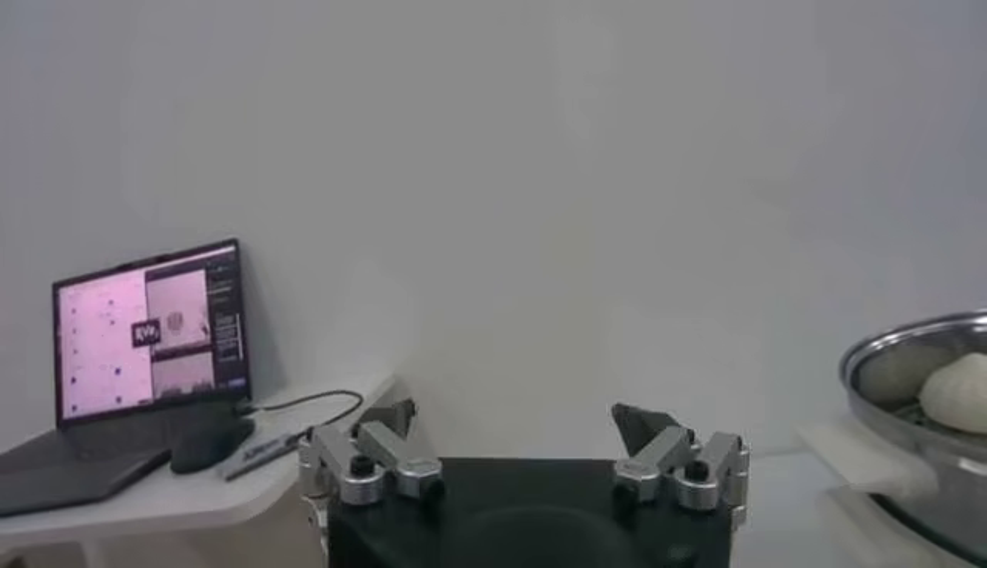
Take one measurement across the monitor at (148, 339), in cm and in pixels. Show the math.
True size ≈ 24.3 cm
Edge pixels: (138, 262), (157, 407)
Size in the image = √((157 - 138)² + (407 - 262)²) = 146 px
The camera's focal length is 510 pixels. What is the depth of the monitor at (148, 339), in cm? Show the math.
Depth = focal length × true size / size in the image = 510 × 24.3 / 146 = 84.9 cm
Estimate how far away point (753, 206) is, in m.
0.66
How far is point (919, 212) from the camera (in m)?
0.62
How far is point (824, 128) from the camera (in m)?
0.64
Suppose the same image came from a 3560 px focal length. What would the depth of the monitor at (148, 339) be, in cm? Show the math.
Depth = focal length × true size / size in the image = 3560 × 24.3 / 146 = 592.5 cm
